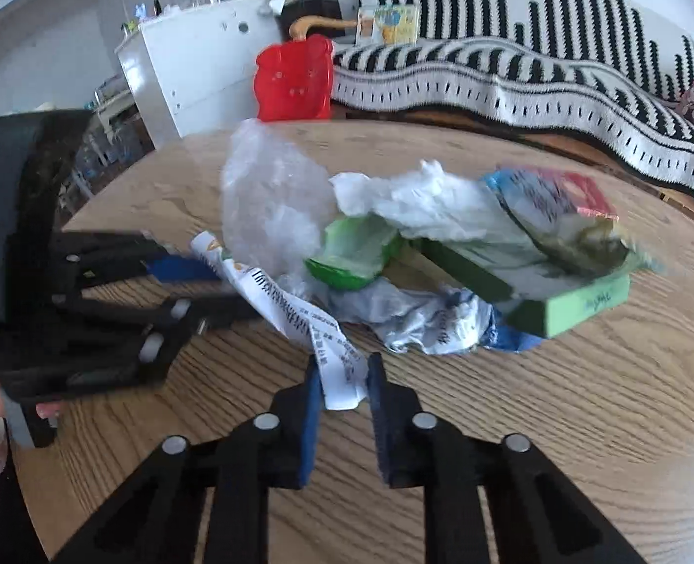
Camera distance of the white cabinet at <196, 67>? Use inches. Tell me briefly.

Looks like 38.4 inches.

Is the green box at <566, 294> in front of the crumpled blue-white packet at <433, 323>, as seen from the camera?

yes

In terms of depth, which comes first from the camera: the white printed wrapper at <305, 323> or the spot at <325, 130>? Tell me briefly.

The white printed wrapper at <305, 323> is nearer the lens.

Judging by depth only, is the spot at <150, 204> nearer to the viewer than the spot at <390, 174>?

no

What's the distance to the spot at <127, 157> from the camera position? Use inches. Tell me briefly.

84.6 inches from the camera.

